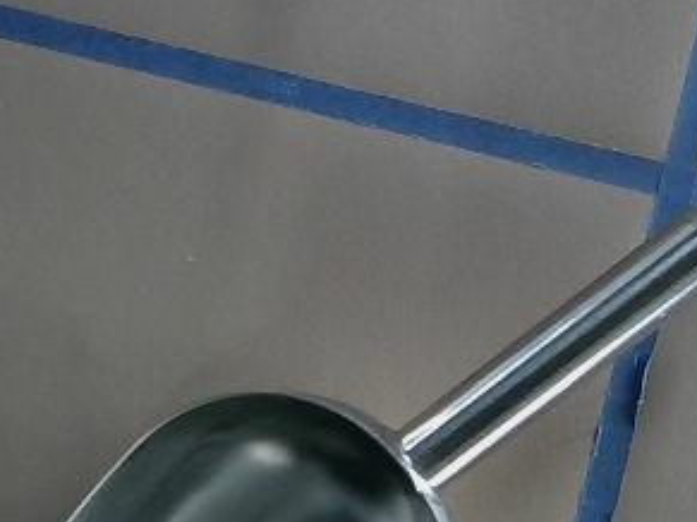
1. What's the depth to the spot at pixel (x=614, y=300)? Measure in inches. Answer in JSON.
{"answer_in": 10}
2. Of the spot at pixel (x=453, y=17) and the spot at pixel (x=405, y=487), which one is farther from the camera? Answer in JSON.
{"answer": "spot at pixel (x=453, y=17)"}
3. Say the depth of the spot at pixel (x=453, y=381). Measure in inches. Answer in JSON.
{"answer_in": 13}
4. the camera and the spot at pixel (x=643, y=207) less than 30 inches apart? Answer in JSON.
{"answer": true}
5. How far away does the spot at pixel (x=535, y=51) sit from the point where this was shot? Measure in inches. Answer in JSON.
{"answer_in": 13}
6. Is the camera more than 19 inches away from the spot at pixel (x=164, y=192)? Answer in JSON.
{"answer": false}
